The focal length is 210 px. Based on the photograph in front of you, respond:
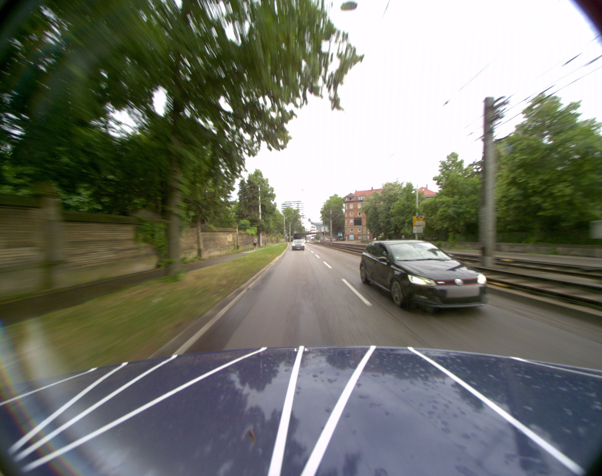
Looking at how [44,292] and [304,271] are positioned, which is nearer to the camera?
[44,292]

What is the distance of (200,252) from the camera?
14.8 meters

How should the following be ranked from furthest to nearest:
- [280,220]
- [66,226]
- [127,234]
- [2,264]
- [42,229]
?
[280,220] → [127,234] → [66,226] → [42,229] → [2,264]

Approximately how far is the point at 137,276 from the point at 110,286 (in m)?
1.71

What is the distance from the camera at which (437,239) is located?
38.3 m

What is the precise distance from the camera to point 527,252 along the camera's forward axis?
698 inches

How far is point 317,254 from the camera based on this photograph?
21.5 metres

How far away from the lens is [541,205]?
1722 cm

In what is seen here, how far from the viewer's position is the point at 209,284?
681 cm

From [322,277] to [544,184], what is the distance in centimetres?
2095

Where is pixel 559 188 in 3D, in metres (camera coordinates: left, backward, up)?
(-19.33, -15.87, 3.89)

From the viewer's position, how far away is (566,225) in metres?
16.8

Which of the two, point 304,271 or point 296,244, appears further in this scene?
point 296,244

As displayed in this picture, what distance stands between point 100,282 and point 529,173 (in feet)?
95.3

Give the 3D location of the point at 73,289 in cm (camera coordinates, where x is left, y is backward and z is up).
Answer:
(724, -670, -155)

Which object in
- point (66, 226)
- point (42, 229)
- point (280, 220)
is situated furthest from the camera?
point (280, 220)

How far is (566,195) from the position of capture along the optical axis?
15.5 m

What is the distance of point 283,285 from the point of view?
7632 millimetres

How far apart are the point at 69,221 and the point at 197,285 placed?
4623mm

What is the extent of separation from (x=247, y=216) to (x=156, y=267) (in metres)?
24.2

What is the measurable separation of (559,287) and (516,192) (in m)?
17.0

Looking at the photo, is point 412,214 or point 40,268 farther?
point 412,214

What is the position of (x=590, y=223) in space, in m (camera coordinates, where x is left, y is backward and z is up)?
(-24.04, -17.64, 1.37)
